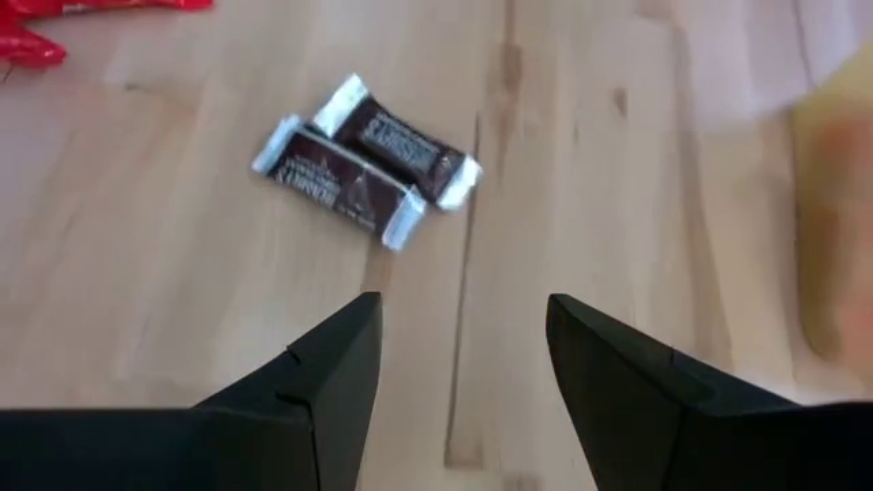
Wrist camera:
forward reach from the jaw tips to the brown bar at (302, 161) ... 0.099 m.
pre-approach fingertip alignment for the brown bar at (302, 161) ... Left 0.069 m / up 0.020 m.
